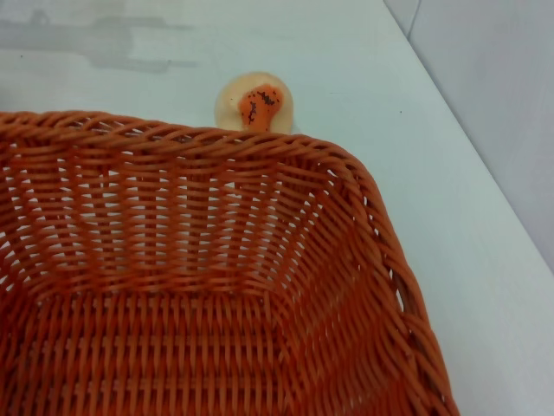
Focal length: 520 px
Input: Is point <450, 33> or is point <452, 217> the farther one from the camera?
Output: point <450, 33>
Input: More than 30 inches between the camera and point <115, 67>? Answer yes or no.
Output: no
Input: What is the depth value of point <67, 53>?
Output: approx. 17.4 inches
